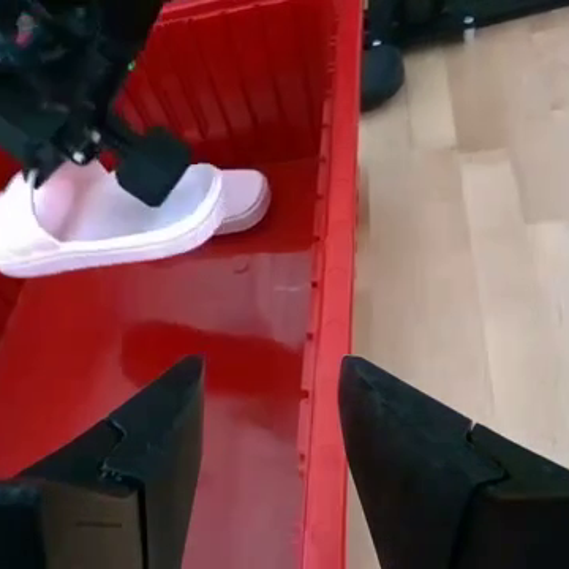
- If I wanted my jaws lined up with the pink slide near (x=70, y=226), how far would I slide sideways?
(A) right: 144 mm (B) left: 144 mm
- B
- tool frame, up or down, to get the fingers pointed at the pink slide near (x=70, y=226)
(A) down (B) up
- A
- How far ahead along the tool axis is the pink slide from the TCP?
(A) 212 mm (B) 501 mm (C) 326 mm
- C
